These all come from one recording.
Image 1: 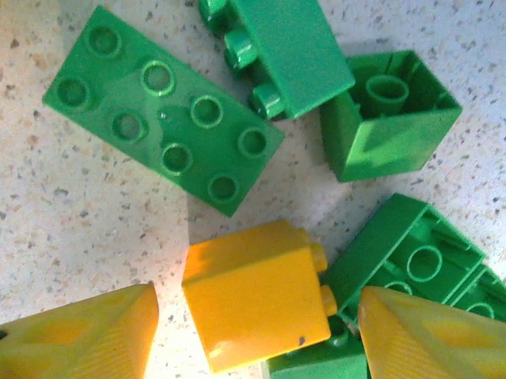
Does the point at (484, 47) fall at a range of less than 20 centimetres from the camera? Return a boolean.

true

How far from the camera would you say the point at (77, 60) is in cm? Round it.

approximately 8 centimetres

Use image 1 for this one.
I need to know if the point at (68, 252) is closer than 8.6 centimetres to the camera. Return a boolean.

false

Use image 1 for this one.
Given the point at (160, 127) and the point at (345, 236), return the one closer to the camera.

the point at (160, 127)

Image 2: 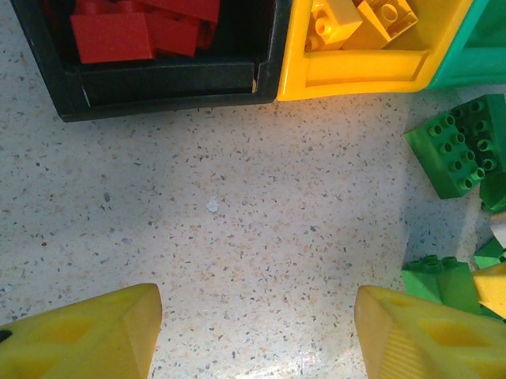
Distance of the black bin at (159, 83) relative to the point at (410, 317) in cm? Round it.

approximately 15 centimetres

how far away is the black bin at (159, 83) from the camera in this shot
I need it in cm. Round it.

approximately 16 centimetres

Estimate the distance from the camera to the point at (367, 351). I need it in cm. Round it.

approximately 8 centimetres

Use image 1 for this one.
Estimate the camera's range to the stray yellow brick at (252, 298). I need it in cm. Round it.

approximately 9 centimetres

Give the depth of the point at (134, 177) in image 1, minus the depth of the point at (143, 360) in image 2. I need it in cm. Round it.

3 centimetres

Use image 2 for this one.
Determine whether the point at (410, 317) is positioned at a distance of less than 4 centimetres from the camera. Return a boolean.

false

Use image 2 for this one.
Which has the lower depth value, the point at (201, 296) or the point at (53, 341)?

the point at (53, 341)

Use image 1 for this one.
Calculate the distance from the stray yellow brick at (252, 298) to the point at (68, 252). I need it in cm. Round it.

approximately 7 centimetres

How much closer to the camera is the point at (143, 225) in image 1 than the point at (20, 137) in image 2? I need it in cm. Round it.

6 centimetres

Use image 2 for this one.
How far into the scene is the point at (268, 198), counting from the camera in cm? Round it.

approximately 21 centimetres

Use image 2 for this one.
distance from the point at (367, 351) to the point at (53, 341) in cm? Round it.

approximately 8 centimetres

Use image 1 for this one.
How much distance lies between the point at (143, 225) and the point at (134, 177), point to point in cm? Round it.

approximately 2 centimetres

